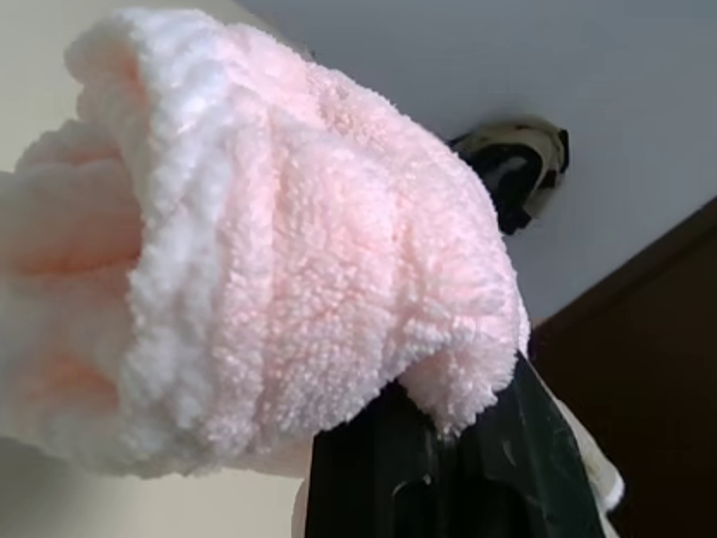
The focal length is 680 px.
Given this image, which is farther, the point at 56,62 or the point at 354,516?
the point at 56,62

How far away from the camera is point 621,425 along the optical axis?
228.4 centimetres

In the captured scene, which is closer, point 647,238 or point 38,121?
point 38,121

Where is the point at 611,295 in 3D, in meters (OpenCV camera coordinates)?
(0.832, 0.088, 2.235)

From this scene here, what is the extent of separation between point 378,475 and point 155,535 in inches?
9.74

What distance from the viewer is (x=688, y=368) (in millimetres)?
2182

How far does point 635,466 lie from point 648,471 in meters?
0.045

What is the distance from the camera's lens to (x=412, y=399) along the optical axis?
0.297ft

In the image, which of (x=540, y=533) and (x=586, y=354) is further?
(x=586, y=354)

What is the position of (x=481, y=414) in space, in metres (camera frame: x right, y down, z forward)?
(0.016, 0.019, 0.088)

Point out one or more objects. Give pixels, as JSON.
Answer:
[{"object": "fluffy pink folds", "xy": [242, 288]}]

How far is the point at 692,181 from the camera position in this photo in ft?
6.743

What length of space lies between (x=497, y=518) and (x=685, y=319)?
7.658ft

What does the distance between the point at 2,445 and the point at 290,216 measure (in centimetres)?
23.2

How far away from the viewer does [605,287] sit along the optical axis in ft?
7.342

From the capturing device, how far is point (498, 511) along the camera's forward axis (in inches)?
3.08

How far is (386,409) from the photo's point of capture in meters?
0.090

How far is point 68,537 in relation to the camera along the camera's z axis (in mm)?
260
